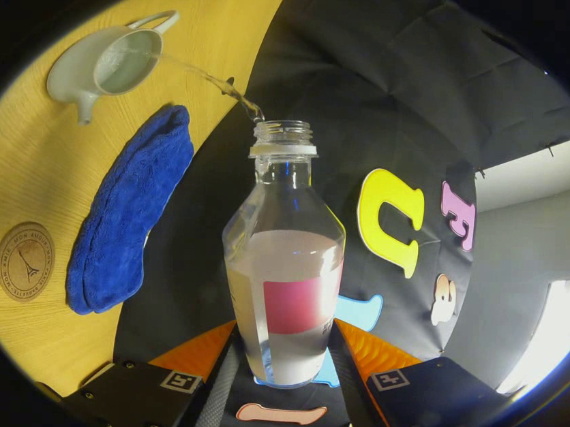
Of the spot at 318,364 and the spot at 290,95, which one is farther from the camera? the spot at 290,95
Of the spot at 457,167 and the spot at 330,173, which one is farther from the camera? the spot at 457,167
Of the spot at 352,134 and the spot at 228,167, which one is farther from the camera? the spot at 352,134
Could you work out the distance between the spot at 228,167 and the spot at 318,364? No need to be exact. Spell it out. four hundred ninety-nine millimetres
Between the spot at 352,134 and the spot at 290,95, how far is it? No need to be exact. Spell it out. two hundred thirty-seven millimetres
From this vantage point, how far off is the spot at 349,121? No need to be exact. Spell it out. six hundred eighteen millimetres
The spot at 457,167 and the spot at 330,173: distance? No need to be exact. Spell it out. six hundred forty-five millimetres
